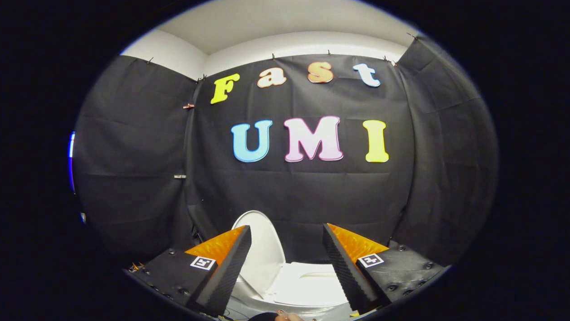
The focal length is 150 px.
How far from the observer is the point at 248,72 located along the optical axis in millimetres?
1134

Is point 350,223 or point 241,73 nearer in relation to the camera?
point 350,223

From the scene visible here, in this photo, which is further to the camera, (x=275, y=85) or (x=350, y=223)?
(x=275, y=85)

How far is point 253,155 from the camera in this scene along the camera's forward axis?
981 mm

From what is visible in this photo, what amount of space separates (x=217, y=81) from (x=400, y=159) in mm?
1766

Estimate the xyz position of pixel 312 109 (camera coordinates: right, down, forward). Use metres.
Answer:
(0.187, -0.402, 0.939)

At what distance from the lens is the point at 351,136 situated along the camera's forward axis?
0.850 metres

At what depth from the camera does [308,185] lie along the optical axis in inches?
34.87

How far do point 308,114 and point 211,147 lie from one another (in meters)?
0.779

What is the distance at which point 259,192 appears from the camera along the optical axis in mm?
968

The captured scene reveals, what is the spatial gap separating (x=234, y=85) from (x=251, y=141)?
27.00 inches

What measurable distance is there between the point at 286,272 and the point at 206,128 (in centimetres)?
128.6

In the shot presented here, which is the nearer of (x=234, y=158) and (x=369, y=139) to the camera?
(x=369, y=139)

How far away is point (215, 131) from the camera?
107.9cm

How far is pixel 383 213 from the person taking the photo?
2.507 ft

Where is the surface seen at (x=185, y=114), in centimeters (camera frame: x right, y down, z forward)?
(-95.2, -51.8, 112.7)

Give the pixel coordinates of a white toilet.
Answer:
(310, 287)

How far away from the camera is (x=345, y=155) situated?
2.767 ft
